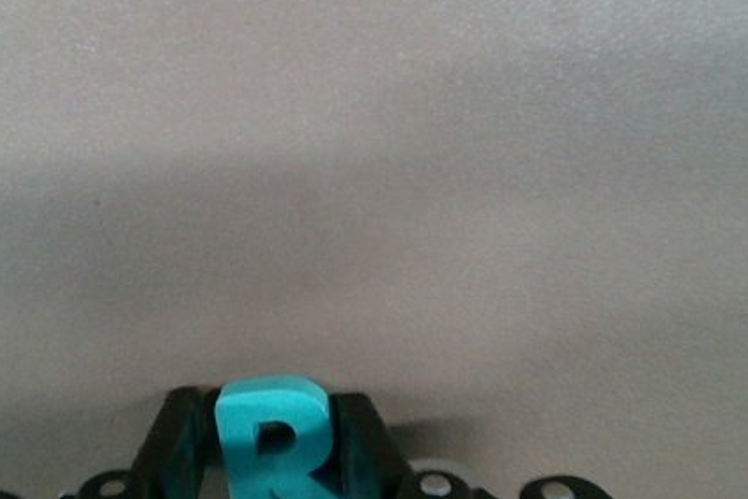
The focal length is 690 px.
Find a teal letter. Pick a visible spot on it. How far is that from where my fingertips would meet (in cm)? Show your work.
Where the fingertips would meet: at (273, 423), depth: about 16.4 cm
Teal letter: at (269, 471), depth: about 14.9 cm
Forward = object depth - fingertip depth = 14.9 - 16.4 = -1.5 cm
Right of the fingertips: about 0.0 cm
Down from the fingertips: about 0.5 cm
Straight-line distance = sqrt(forward^2 + right^2 + down^2) = sqrt((-1.5)^2 + 0.0^2 + 0.5^2) = 1.6 cm
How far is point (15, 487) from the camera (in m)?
0.166
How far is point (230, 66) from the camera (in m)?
0.148
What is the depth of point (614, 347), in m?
0.149
